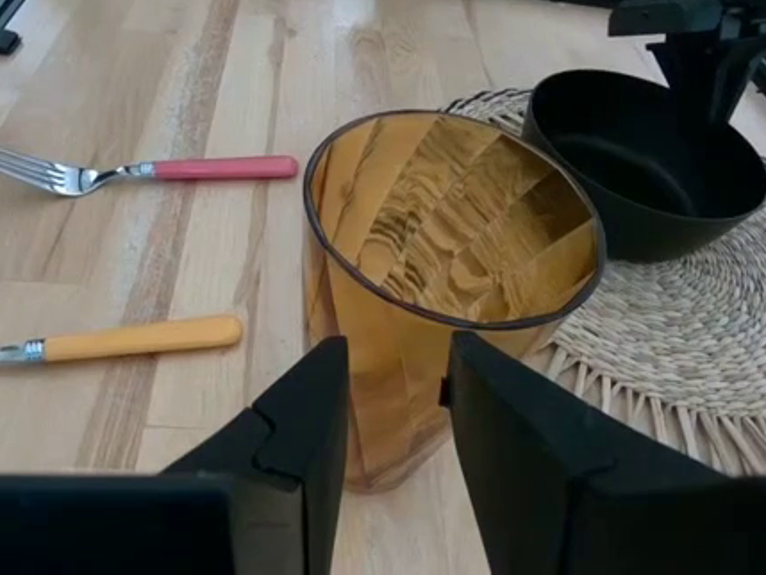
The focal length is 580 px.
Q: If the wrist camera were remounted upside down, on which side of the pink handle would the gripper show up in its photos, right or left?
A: left
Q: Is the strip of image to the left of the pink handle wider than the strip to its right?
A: no
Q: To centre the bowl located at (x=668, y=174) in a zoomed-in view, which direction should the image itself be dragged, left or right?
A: left
